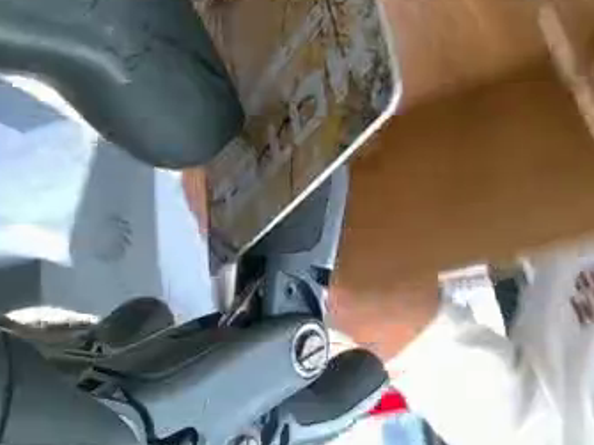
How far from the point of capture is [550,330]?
0.76 meters

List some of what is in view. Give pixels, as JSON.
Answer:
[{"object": "patterned card", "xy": [302, 13]}]

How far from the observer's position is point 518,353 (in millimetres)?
758

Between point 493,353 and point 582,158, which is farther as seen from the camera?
point 493,353

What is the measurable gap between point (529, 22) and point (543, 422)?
579 mm

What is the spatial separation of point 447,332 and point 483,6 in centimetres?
52.8

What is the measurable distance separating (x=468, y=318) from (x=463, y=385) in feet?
0.20

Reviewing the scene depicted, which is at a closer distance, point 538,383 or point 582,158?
point 582,158

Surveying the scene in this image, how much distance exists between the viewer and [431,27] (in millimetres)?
232

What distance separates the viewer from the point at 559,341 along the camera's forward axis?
2.476ft

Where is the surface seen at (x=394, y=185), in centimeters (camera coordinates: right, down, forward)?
(3.1, -1.2, 25.3)

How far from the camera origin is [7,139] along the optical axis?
2.11 meters

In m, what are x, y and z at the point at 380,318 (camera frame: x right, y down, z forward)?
(0.073, 0.085, 0.699)

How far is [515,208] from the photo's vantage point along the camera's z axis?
0.769 ft

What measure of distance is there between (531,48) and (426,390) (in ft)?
1.77

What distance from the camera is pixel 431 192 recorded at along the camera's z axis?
247 mm

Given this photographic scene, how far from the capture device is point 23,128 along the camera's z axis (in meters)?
2.07

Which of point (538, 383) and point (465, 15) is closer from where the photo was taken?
point (465, 15)
